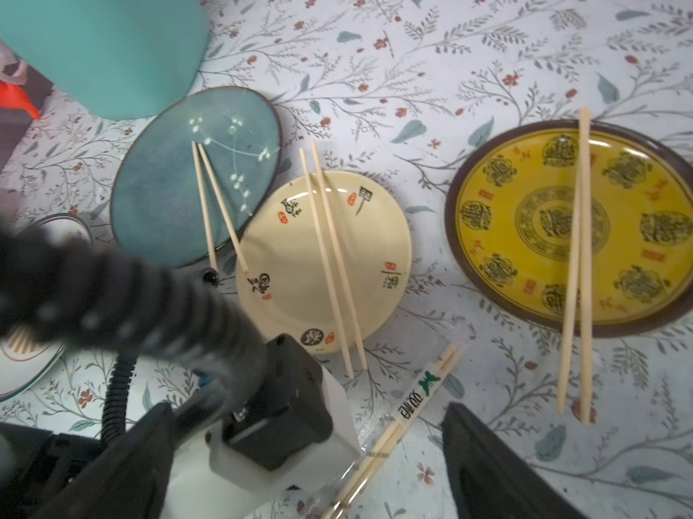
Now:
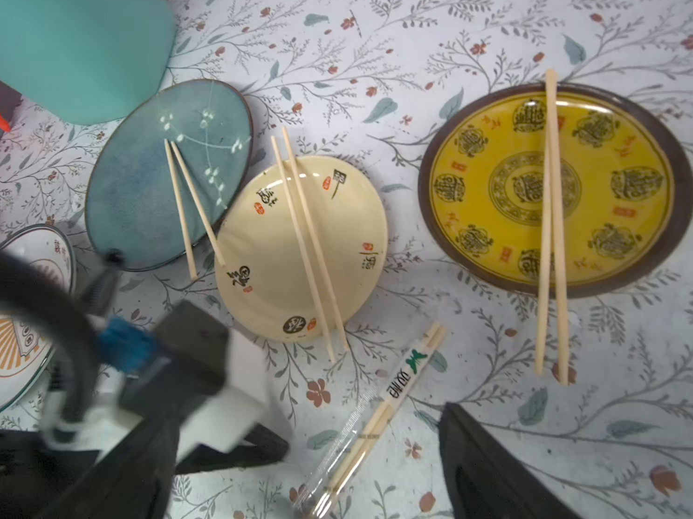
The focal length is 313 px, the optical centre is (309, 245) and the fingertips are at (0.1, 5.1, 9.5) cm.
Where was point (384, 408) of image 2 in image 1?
[394, 428]
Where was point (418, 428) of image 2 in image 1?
[432, 453]
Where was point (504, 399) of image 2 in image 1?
[521, 432]
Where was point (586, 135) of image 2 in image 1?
[617, 175]
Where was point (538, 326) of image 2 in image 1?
[560, 362]
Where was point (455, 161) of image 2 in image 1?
[482, 189]
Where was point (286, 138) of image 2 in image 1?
[314, 150]
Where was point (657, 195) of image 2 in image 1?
[688, 242]
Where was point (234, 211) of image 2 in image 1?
[258, 218]
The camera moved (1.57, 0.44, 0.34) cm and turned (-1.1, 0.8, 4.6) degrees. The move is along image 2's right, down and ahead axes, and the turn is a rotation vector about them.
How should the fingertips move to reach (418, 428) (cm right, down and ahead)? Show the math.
In image 1: (432, 453)
Lens distortion: small
Corrected for the turn = (432, 453) rotated by (1.1, -0.8, -4.6) degrees = (441, 433)
Disparity in x = 441 - 418 = 23 px
Pixels from centre = 441 - 309 = 132 px
Depth = (focal length * move right - pixels from centre * move ahead) / disparity = (313 * 1.57 - 132 * 0.34) / 23 = (491.41 - 44.88) / 23 = 446.53 / 23 = 19.4 cm
Right of the camera ≈ 6.8 cm
Down from the camera ≈ 10.6 cm
Offset = (right, down, depth) - fingertips = (6.8, 10.6, 19.4) - (0.1, 5.1, 9.5) = (6.7, 5.5, 9.9) cm
Between the fingers? no
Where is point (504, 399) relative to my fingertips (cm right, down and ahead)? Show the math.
In image 1: (521, 432)
Lens distortion: small
Corrected for the turn = (521, 432) rotated by (1.1, -0.8, -4.6) degrees = (526, 405)
Disparity in x = 526 - 504 = 22 px
Pixels from centre = 526 - 309 = 217 px
Depth = (focal length * move right - pixels from centre * move ahead) / disparity = (313 * 1.57 - 217 * 0.34) / 22 = (491.41 - 73.78) / 22 = 417.63 / 22 = 19.0 cm
Right of the camera ≈ 11.9 cm
Down from the camera ≈ 8.8 cm
Offset = (right, down, depth) - fingertips = (11.9, 8.8, 19.0) - (0.1, 5.1, 9.5) = (11.8, 3.7, 9.5) cm
Between the fingers? no
